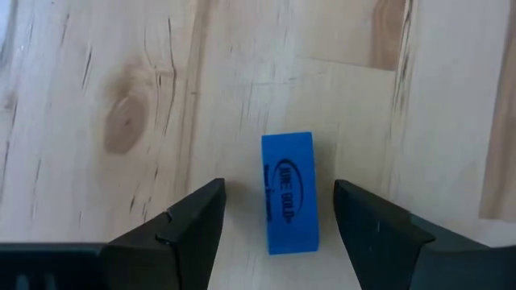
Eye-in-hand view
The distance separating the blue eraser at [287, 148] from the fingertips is 2.6 cm.
